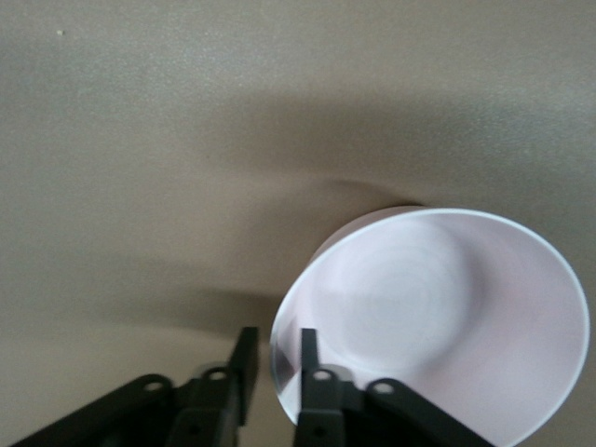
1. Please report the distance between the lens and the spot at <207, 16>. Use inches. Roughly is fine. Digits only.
6
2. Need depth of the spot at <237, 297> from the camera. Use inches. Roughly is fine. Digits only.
7
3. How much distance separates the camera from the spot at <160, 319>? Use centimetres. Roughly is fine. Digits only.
19
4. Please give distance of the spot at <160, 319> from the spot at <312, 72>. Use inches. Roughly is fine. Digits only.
6
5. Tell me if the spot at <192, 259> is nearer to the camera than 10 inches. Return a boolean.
True
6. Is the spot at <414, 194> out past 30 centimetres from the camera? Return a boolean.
False
